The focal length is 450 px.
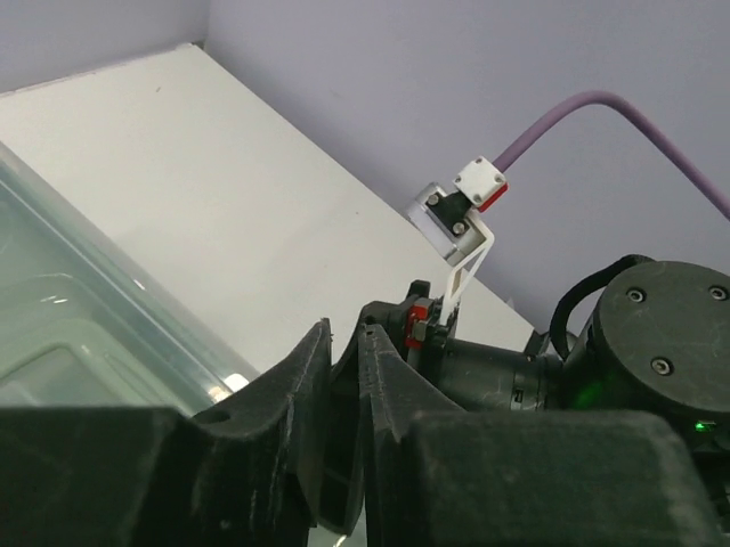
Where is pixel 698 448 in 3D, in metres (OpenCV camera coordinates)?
(0.110, 0.056, 0.146)

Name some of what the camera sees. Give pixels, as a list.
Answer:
- lid (69, 309)

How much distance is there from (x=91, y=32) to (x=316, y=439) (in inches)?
27.34

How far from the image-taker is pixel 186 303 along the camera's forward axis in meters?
0.476

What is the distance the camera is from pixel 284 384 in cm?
9.2

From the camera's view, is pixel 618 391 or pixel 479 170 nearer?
pixel 618 391

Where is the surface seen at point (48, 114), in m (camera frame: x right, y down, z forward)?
(-0.392, -0.202, 0.541)

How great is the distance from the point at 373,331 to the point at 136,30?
27.78 inches

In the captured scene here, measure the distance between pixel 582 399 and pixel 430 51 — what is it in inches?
20.96

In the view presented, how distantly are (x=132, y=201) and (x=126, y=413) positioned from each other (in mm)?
559

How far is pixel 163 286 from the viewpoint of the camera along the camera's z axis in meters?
0.477

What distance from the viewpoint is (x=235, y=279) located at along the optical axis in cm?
51.4

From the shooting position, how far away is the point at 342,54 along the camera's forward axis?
0.649 m

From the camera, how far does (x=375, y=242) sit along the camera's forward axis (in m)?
0.633

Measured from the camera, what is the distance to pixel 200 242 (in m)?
0.523

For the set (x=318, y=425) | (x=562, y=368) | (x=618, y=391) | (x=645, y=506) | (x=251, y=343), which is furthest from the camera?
(x=251, y=343)

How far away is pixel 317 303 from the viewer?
21.26 inches

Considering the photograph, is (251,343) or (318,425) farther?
(251,343)
